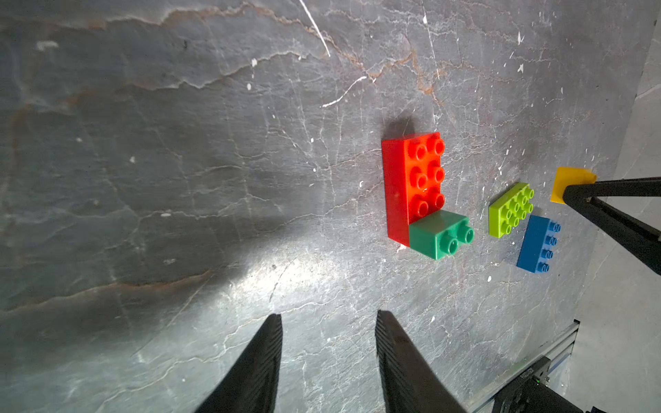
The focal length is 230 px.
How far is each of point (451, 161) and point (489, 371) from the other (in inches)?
11.59

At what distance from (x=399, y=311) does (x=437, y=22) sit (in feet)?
0.645

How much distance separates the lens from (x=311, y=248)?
13.2 centimetres

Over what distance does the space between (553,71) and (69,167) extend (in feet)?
1.295

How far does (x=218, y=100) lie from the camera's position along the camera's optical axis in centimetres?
9.6

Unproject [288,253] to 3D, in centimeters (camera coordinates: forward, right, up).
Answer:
(12.5, -2.2, -2.8)

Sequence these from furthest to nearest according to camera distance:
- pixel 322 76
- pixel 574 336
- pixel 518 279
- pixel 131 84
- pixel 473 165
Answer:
pixel 574 336 → pixel 518 279 → pixel 473 165 → pixel 322 76 → pixel 131 84

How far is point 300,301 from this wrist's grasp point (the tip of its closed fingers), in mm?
43

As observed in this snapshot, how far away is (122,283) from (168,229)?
0.081 feet

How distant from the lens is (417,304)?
0.196m

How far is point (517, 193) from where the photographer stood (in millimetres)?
239

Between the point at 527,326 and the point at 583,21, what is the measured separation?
39.0 centimetres

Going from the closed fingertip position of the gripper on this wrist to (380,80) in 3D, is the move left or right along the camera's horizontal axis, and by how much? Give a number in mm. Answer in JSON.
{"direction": "right", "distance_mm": 30}

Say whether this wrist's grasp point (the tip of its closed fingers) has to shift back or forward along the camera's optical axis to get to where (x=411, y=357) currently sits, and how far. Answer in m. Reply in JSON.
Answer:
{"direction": "back", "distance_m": 0.026}

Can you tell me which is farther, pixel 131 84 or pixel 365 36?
pixel 365 36

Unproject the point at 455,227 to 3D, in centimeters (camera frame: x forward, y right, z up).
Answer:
(13.5, 7.4, -1.6)

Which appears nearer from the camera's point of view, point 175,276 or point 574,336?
point 175,276

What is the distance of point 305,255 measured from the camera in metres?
0.131

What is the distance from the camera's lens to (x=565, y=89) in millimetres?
280

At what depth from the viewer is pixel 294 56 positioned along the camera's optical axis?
0.357ft

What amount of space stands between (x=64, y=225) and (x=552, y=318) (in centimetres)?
63.7

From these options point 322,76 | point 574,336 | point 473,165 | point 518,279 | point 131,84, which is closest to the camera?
point 131,84

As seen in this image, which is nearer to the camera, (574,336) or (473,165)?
(473,165)

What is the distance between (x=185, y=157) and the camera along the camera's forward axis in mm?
94

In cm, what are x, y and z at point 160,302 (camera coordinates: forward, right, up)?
(9.8, -7.2, -4.1)

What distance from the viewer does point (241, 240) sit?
11.1 cm

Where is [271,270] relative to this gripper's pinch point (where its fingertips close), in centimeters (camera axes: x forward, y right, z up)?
(2.6, -3.0, 1.5)
